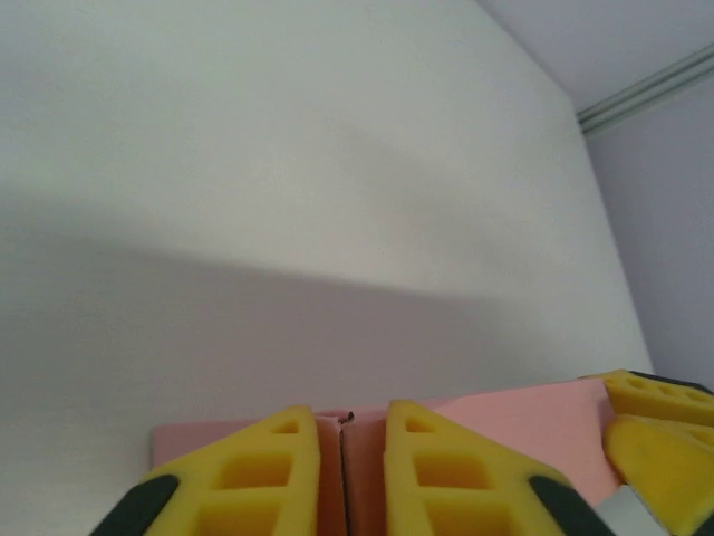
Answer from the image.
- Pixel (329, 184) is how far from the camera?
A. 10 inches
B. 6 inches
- A. 10 inches
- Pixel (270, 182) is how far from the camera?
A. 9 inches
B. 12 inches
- A. 9 inches
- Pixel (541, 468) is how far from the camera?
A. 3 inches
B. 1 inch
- A. 3 inches
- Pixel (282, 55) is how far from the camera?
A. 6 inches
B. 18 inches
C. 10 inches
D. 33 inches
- C. 10 inches
